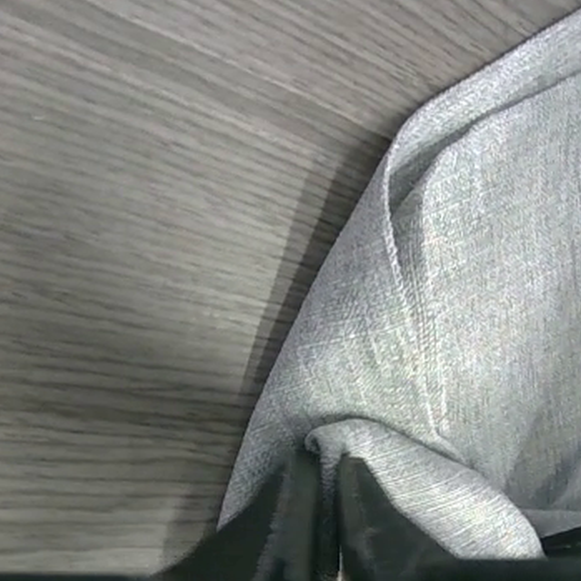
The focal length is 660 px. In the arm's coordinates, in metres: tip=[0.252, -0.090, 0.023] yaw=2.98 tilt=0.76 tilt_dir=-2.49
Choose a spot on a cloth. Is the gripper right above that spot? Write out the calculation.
Cloth: pixel (523, 330)
Spot straight below the gripper: (296, 448)
Offset right in the image ≈ 0.077 m
Offset up in the image ≈ 0.019 m
Image right, in the arm's axes = (cos(yaw), sin(yaw)) = (cos(2.98), sin(2.98)) = (-0.987, 0.161)
Image up, in the arm's axes = (-sin(yaw), cos(yaw)) = (-0.161, -0.987)
Move = offset right × image right + offset up × image up = 0.077 × (-0.987, 0.161) + 0.019 × (-0.161, -0.987) = (-0.079, -0.006) m
Target = tip + move = (0.252, -0.090) + (-0.079, -0.006) = (0.173, -0.096) m
Distance to move = √((-0.079)² + (-0.006)²) = 0.079 m
Lined up (within 0.02 m)? 0.079 ≥ 0.02, so no
